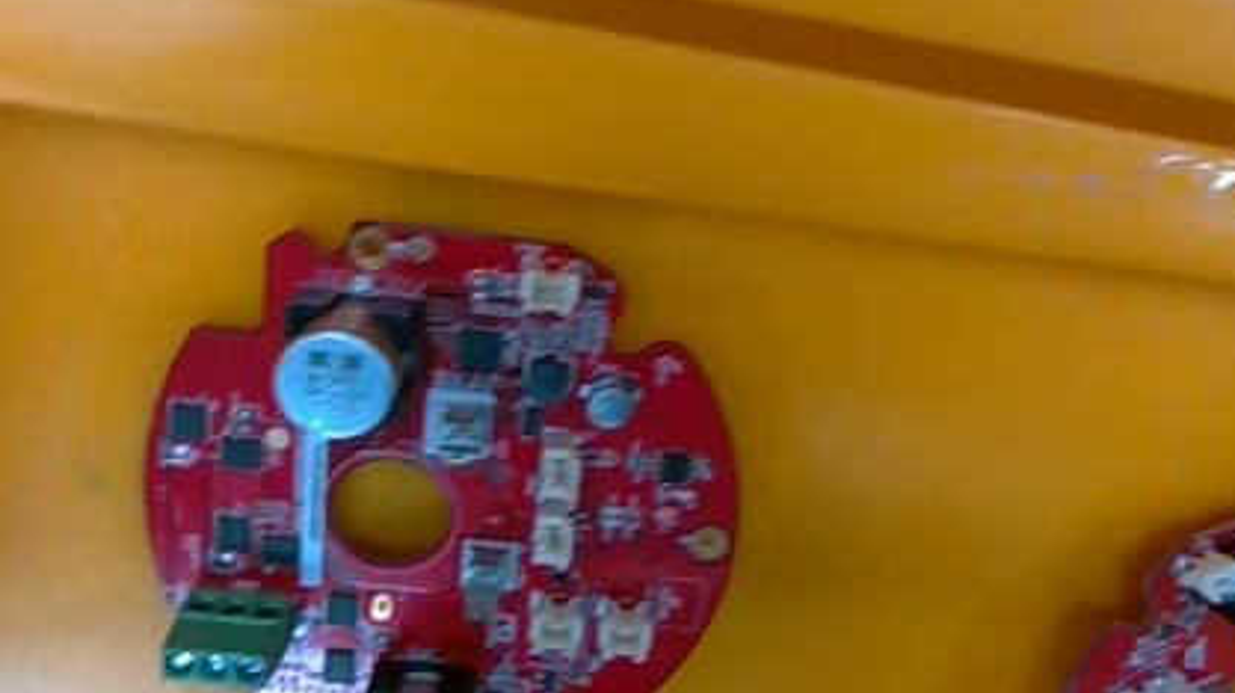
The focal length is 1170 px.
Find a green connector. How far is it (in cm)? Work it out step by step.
Position in the image: (208, 638)
Edge pixels: (171, 632), (289, 643)
Apparent span = sqrt((289 - 171)^2 + (643 - 632)^2) = 119 px
True span ≈ 1.7 cm
Distance = focal length * true span / apparent span = 1170 * 1.7 / 119 = 16.7 cm
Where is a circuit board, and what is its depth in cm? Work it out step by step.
Position in the image: (593, 519)
Edge pixels: (146, 481), (735, 500)
Apparent span = sqrt((735 - 146)^2 + (500 - 481)^2) = 589 px
True span ≈ 9.0 cm
Distance = focal length * true span / apparent span = 1170 * 9.0 / 589 = 17.9 cm
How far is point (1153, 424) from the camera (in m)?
0.216
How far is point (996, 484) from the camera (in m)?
0.213
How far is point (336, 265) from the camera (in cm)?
16.7
